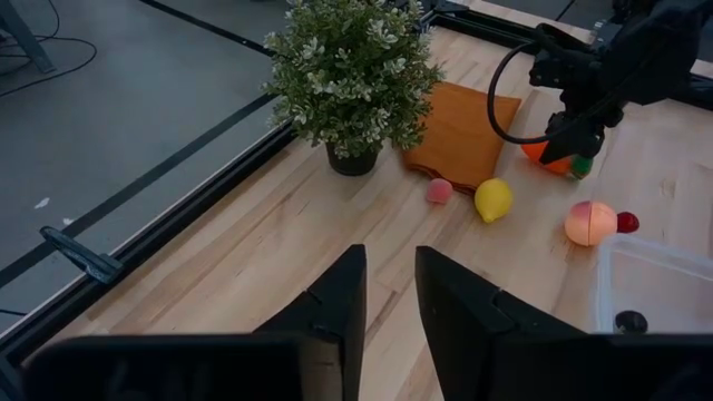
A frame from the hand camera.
Prompt: To move the lemon @ (494, 194) onto the spot of the potted plant @ (354, 77) by the shortest path, which way does it go in the image, right or left?
Response: Left.

Prompt: Fill the blank with right or left so the sentence is correct for the camera view: 'The gripper is not to the ___ of the lemon @ (494, 194).'
Response: Right.

